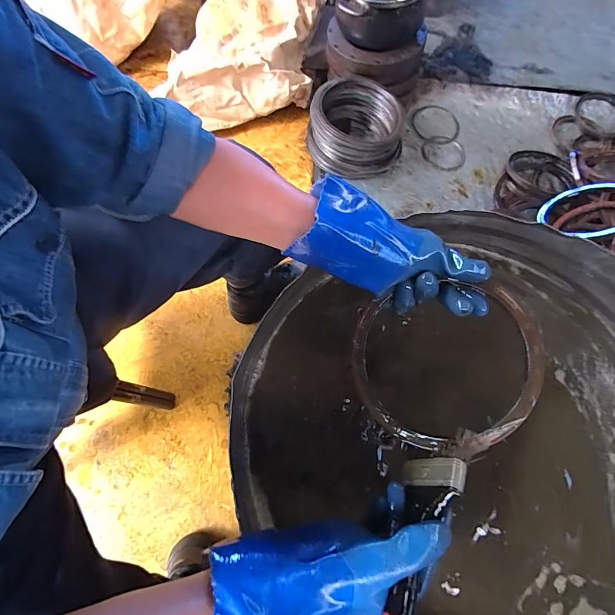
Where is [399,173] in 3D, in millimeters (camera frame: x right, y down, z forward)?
(246, -356, 963)

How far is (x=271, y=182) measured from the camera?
35.3cm

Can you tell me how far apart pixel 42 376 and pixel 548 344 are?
0.607 m

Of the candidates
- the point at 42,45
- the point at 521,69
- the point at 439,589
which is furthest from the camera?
the point at 521,69

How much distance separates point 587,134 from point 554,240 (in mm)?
830

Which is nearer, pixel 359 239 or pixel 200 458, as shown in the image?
pixel 359 239

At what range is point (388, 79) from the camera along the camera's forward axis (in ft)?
2.976

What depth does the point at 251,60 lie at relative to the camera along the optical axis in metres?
0.871

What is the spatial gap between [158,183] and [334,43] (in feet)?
2.727

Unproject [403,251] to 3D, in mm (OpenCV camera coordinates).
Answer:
(94, -55, 354)

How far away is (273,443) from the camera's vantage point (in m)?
0.457

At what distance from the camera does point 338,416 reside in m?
0.474

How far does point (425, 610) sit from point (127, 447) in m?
0.605

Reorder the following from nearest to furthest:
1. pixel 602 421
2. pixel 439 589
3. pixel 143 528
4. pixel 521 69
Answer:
pixel 439 589, pixel 602 421, pixel 143 528, pixel 521 69

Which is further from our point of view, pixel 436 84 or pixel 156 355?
pixel 436 84

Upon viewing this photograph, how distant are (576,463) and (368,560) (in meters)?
0.344

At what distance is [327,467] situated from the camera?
1.481 ft

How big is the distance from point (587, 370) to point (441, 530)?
0.348 metres

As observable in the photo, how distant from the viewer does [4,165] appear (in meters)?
0.216

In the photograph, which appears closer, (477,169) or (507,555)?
(507,555)

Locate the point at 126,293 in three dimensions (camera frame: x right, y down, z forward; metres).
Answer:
(-0.228, -0.018, 0.455)

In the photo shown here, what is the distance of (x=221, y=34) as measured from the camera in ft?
2.967

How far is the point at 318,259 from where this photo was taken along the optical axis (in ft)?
1.197
